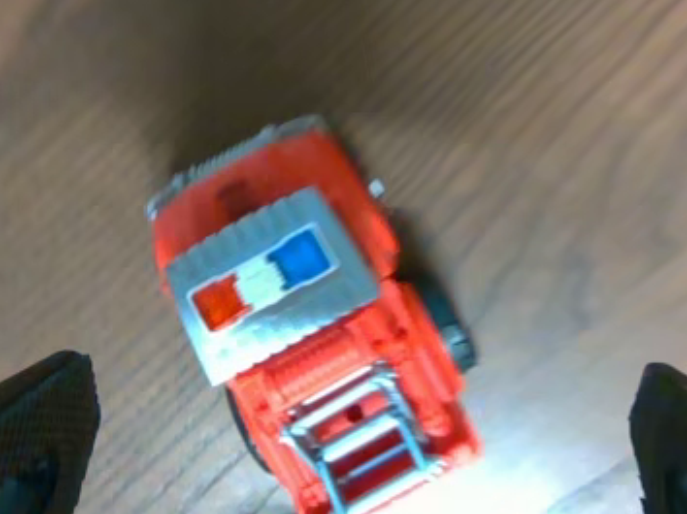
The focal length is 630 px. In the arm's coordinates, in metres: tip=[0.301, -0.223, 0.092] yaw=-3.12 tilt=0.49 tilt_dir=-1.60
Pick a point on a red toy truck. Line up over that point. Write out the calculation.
Red toy truck: at (328, 338)
Where the gripper would land: (349, 351)
Error right in the image ≈ -0.004 m
Error up in the image ≈ 0.003 m
Image right, in the arm's axes = (cos(yaw), sin(yaw)) = (cos(-3.12), sin(-3.12)) = (-1.000, -0.022)
Image up, in the arm's axes = (-sin(yaw), cos(yaw)) = (0.022, -1.000)
Move = error right · image right + error up · image up = -0.004 · (-1.000, -0.022) + 0.003 · (0.022, -1.000) = (0.004, -0.003) m
Target = tip + move = (0.301, -0.223) + (0.004, -0.003) = (0.305, -0.226) m
Distance to move = √(0.004² + (-0.003)²) = 0.005 m
Lined up to begin with (within 0.02 m)? 0.005 < 0.02, so yes
